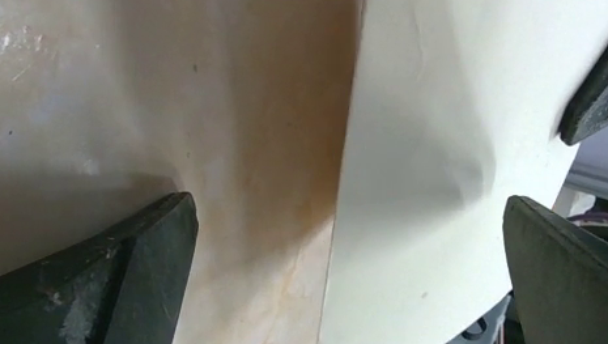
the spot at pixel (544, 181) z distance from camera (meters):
0.17
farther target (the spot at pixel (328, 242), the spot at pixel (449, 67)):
spot at pixel (328, 242)
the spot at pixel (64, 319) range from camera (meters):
0.09
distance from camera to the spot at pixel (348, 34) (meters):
0.21
